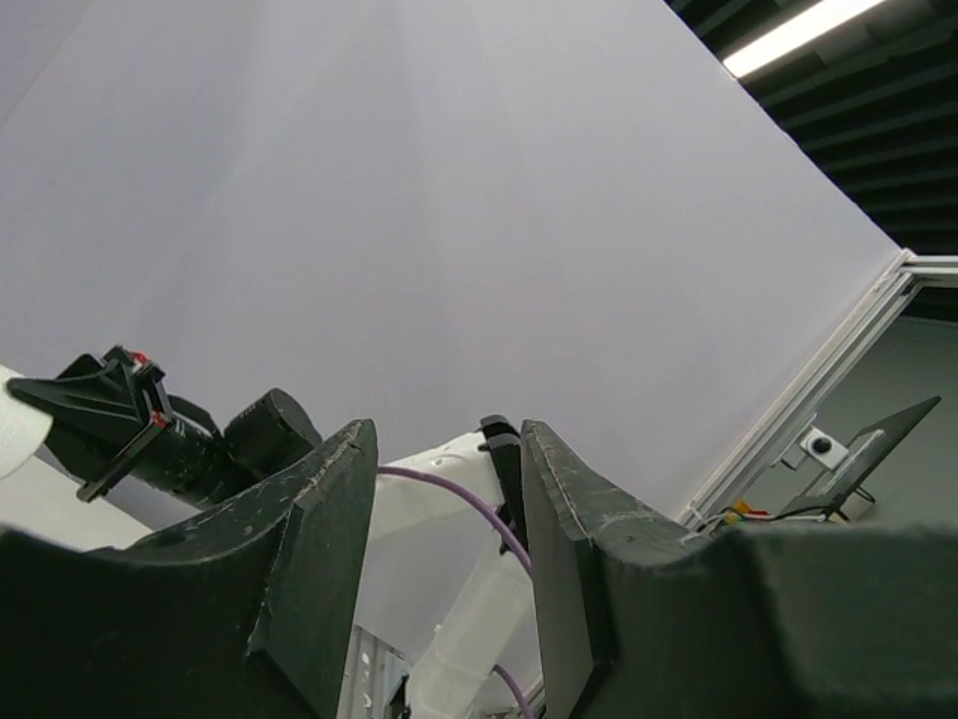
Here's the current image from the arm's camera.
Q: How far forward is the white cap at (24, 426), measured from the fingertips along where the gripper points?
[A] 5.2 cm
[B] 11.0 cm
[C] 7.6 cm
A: B
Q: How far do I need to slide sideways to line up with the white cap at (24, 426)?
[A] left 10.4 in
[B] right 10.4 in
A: A
